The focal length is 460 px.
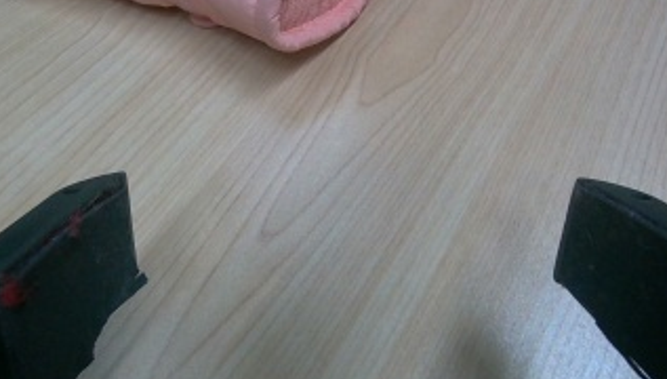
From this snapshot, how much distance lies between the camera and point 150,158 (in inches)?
6.05

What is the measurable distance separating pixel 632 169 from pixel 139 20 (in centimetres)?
19.6

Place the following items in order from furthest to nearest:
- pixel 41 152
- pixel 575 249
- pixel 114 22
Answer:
pixel 114 22
pixel 41 152
pixel 575 249

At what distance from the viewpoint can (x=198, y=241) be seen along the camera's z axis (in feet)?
0.447

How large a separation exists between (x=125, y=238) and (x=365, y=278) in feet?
0.217

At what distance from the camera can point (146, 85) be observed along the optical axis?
0.173 m

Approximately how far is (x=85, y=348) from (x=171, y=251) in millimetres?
62

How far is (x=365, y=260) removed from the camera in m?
0.131

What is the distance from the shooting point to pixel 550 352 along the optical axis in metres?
0.116

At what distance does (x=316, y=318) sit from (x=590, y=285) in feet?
0.213

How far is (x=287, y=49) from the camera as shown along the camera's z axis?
16.1 centimetres

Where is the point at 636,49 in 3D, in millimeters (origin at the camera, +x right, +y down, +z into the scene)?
(109, -51, 170)

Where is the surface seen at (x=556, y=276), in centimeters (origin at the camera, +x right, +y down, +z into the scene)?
(4.5, 1.8, 9.7)

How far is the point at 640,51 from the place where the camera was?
169 millimetres

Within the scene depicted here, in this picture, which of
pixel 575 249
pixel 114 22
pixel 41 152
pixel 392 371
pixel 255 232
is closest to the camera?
pixel 575 249

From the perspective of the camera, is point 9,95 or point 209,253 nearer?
point 209,253

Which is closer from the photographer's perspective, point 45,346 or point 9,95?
point 45,346

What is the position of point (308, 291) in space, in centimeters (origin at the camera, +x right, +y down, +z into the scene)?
(-0.7, 2.8, 12.7)

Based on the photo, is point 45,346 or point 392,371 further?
point 392,371

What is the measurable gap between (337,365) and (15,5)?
22.4 cm

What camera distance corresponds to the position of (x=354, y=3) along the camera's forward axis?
0.181 metres

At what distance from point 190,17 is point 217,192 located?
0.093 meters

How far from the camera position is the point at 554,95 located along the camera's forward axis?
0.160 meters
